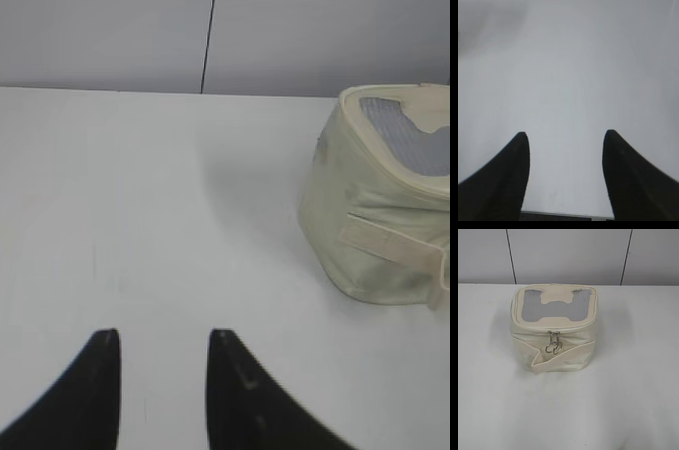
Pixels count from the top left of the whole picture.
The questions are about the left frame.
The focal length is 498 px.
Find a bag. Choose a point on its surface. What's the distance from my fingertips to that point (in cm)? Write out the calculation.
Where the fingertips would meet: pixel (163, 375), depth ≈ 12.0 cm
Bag: pixel (391, 194), depth ≈ 36.3 cm
Forward = object depth − fingertip depth = 36.3 − 12.0 = 24.3 cm
Right of the fingertips ≈ 17.0 cm
Down from the fingertips ≈ -5.9 cm
Straight-line distance = √(forward² + right² + down²) = √(24.3² + 17.0² + (-5.9)²) = 30.2 cm
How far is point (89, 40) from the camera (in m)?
0.685
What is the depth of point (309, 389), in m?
0.390
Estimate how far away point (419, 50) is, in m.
0.739
